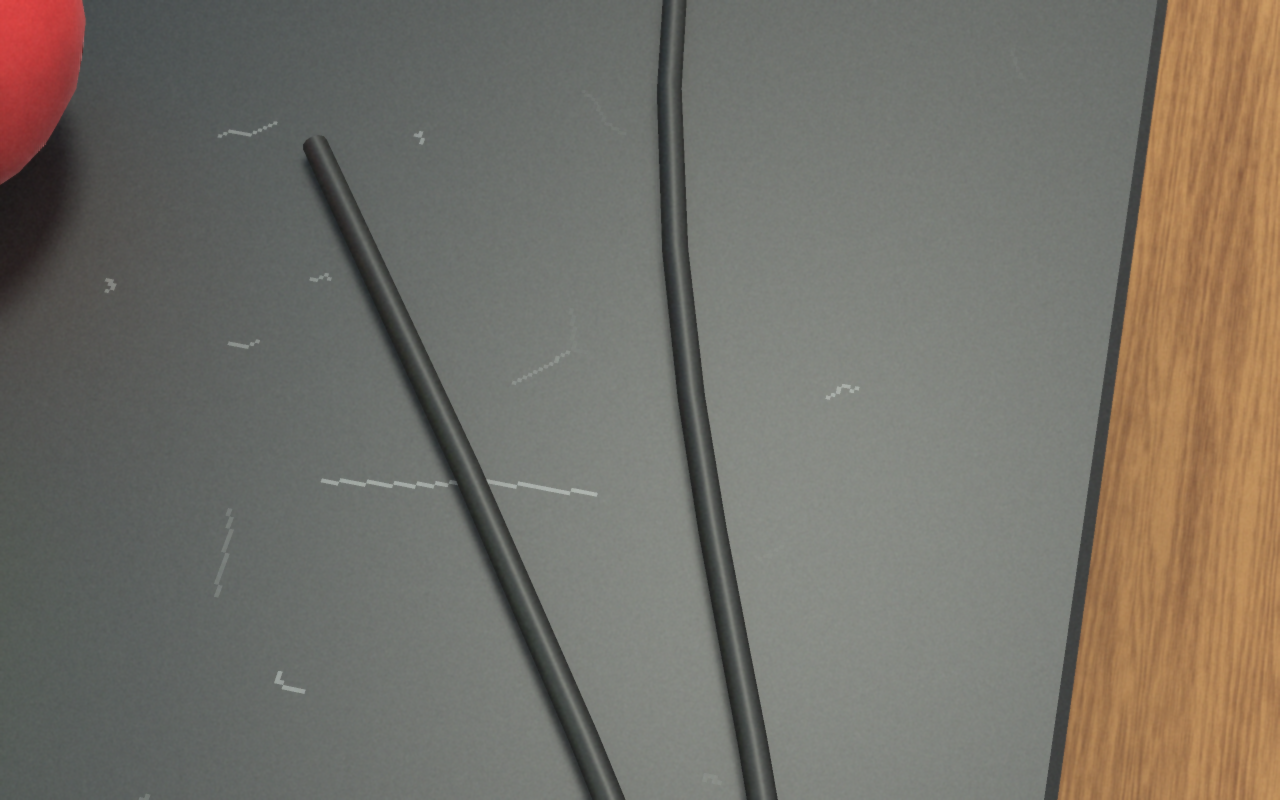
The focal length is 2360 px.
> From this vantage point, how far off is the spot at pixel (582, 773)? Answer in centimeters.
About 32.0 cm.
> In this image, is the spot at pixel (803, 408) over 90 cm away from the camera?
No.
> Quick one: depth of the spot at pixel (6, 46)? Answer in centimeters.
About 34.3 cm.
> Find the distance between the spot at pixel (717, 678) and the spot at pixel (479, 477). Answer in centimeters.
About 4.6 cm.
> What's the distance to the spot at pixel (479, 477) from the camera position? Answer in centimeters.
About 34.4 cm.
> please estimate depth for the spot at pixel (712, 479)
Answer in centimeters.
About 34.4 cm.
